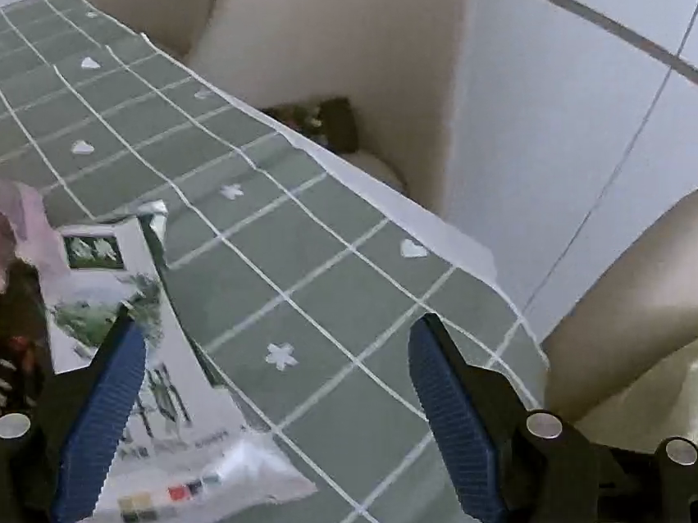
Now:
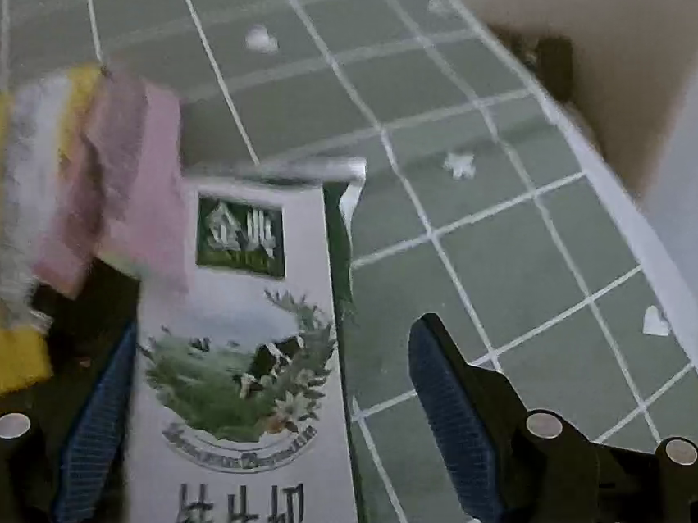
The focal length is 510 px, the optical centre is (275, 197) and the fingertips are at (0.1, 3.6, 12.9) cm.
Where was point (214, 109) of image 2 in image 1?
[58, 196]
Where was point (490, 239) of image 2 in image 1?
[263, 228]
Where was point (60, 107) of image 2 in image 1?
out of view
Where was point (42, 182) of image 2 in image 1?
out of view
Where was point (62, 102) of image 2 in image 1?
out of view
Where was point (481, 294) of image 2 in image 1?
[264, 262]
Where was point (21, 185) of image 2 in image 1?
out of view
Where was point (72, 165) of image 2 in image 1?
out of view
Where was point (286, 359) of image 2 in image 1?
[135, 306]
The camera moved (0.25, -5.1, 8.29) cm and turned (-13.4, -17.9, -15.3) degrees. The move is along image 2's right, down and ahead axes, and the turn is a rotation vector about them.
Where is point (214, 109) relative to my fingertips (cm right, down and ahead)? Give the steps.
In image 1: (58, 196)
Lens distortion: noticeable, but triangulation still works here
Without the rotation = (58, 196) rotated by (13.4, 17.9, 15.3) degrees = (246, 45)
Parallax in y = 45 - 109 = -64 px
Pixels from centre = 45 - 197 = -152 px
Depth = (focal length * move down - pixels from centre * move ahead) / parallax = (510 * (-5.1) - (-152) * 8.29) / (-64) = (-2601 - (-1260.08)) / (-64) = -1340.92 / (-64) = 21.0 cm
Right of the camera = (x - centre x) * depth / focal length = (214 - 275) * 21.0 / 510 = -2.5 cm
Down from the camera = (y - centre y) * depth / focal length = (109 - 197) * 21.0 / 510 = -3.6 cm
From the fingertips = (right, down, depth) - fingertips = (-2.5, -3.6, 21.0) - (0.1, 3.6, 12.9) = (-2.6, -7.2, 8.1) cm
Would the fingertips close on that exact spot? no
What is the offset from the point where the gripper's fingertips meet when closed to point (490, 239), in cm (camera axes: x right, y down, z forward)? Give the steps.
In image 1: (263, 228)
Lens distortion: noticeable, but triangulation still works here
Without the rotation = (263, 228) rotated by (13.4, 17.9, 15.3) degrees = (435, 125)
Parallax in y = 125 - 239 = -114 px
Pixels from centre = 125 - 197 = -72 px
Depth = (focal length * move down - pixels from centre * move ahead) / parallax = (510 * (-5.1) - (-72) * 8.29) / (-114) = (-2601 - (-596.88)) / (-114) = -2004.12 / (-114) = 17.6 cm
Right of the camera ≈ 7.9 cm
Down from the camera ≈ 1.6 cm
From the fingertips = (right, down, depth) - fingertips = (7.9, 1.6, 17.6) - (0.1, 3.6, 12.9) = (7.8, -2.0, 4.7) cm
Would the fingertips close on that exact spot? no
